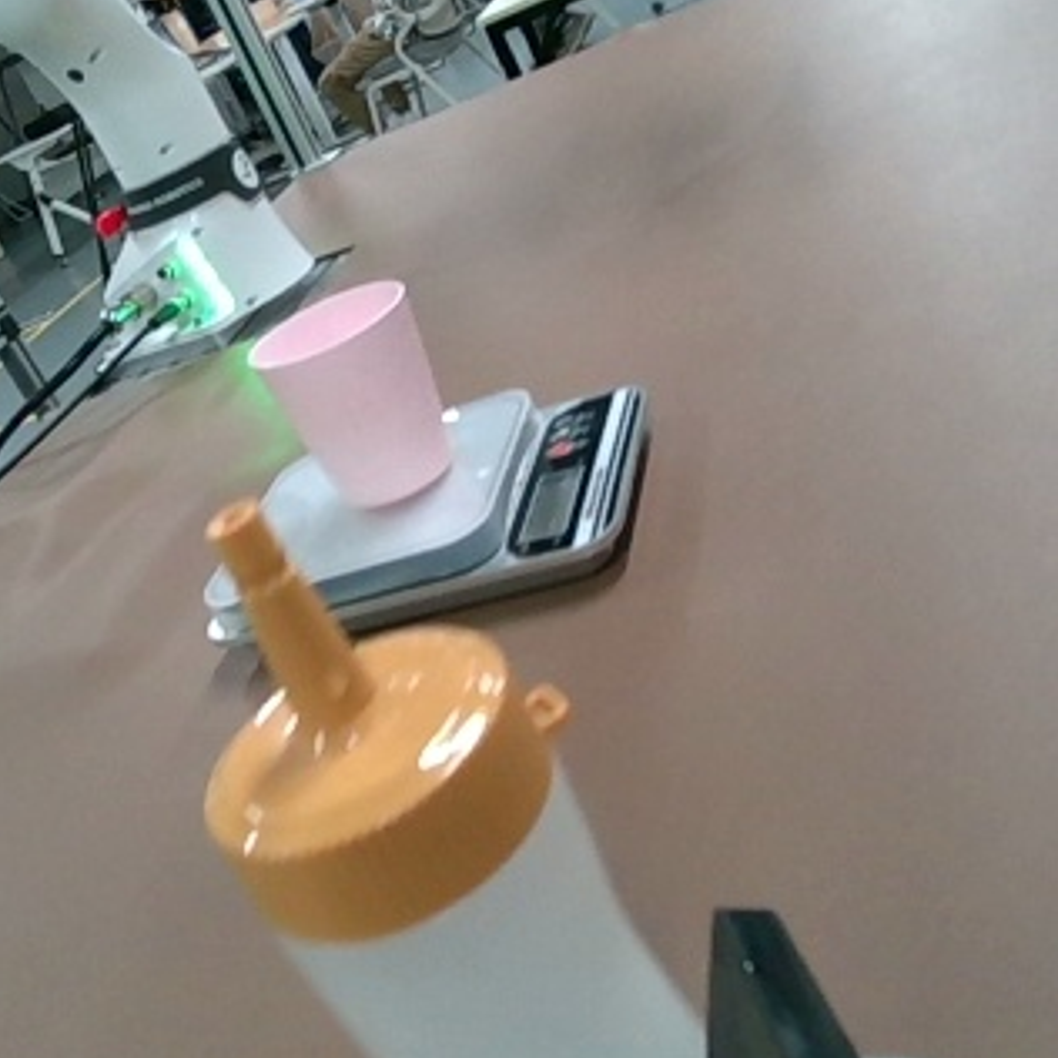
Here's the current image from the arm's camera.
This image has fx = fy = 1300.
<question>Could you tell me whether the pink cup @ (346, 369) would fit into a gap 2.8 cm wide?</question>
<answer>nope</answer>
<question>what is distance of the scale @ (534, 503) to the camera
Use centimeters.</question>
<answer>around 57 cm</answer>
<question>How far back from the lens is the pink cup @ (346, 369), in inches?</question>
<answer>around 22 in</answer>
